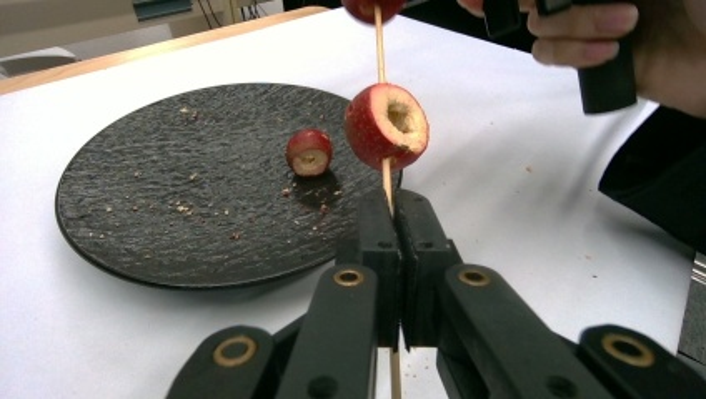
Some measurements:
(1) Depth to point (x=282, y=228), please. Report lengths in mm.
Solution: 207 mm
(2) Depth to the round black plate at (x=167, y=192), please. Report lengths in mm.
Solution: 225 mm
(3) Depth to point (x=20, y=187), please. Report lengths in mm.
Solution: 239 mm
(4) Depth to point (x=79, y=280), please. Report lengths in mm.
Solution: 188 mm
